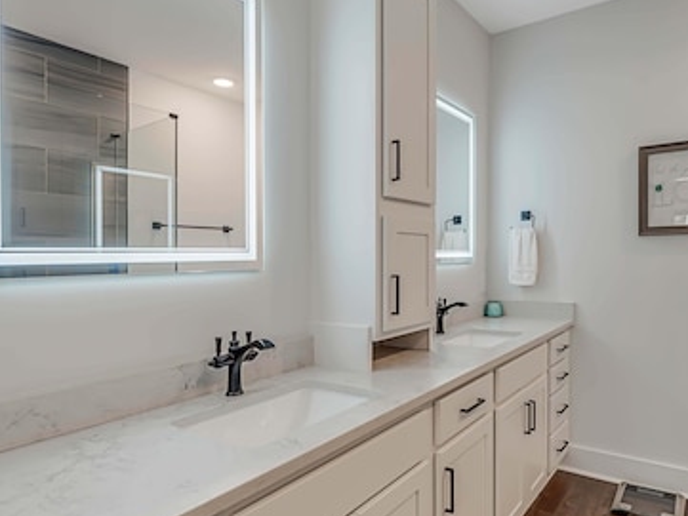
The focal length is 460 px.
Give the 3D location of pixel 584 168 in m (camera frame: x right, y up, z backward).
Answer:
(1.41, 0.52, -2.47)

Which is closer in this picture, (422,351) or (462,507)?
(462,507)

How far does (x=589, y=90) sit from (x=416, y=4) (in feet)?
4.24

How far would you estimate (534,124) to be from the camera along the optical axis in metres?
2.70

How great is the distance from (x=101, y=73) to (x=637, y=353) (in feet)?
8.52

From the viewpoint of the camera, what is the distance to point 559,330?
231cm

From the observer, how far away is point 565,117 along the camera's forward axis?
8.38ft

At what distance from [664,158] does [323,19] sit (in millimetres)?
1811

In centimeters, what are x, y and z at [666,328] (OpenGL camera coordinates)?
(173, -38, -217)

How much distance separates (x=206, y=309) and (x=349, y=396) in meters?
0.51

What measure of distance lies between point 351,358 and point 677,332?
5.85 feet

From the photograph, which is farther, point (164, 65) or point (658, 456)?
point (658, 456)

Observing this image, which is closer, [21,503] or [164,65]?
[21,503]

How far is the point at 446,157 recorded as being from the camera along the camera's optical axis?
268 cm

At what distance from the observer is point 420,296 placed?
6.05 feet

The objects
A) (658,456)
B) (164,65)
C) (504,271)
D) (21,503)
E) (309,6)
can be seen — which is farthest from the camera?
(504,271)

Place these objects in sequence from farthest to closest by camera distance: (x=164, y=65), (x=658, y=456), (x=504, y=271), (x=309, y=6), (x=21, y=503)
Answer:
(x=504, y=271)
(x=658, y=456)
(x=309, y=6)
(x=164, y=65)
(x=21, y=503)

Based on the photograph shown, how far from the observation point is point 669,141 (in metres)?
2.14

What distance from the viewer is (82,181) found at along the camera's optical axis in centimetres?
133

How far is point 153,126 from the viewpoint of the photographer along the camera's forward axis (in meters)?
1.47

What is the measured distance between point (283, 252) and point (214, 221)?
0.88 ft

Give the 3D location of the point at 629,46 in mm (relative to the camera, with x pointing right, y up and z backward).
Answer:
(1587, 1177, -2305)

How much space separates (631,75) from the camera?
90.3 inches
